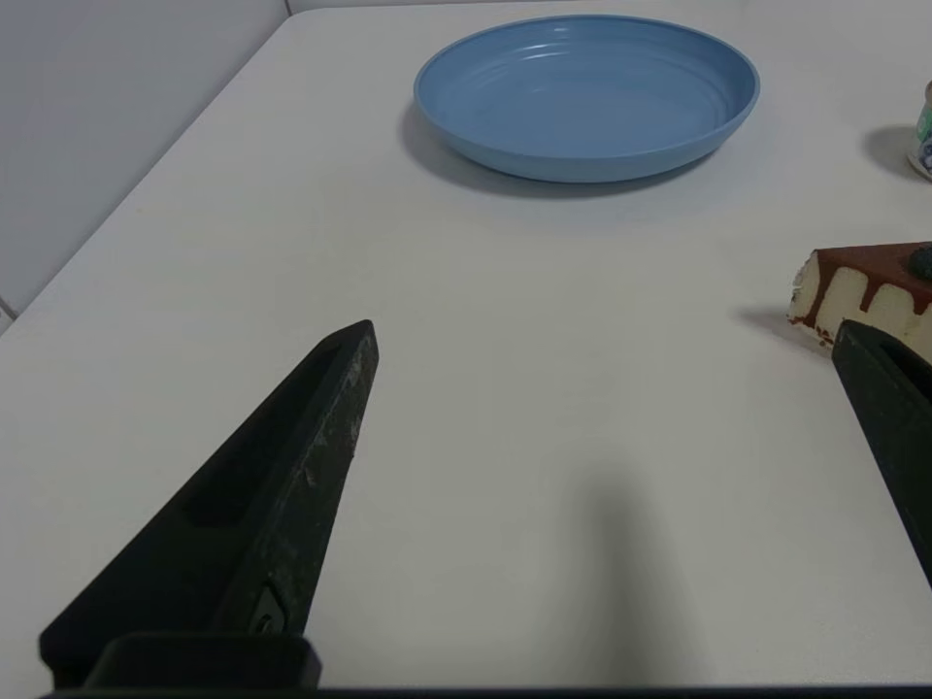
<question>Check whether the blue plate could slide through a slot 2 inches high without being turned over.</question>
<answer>yes</answer>
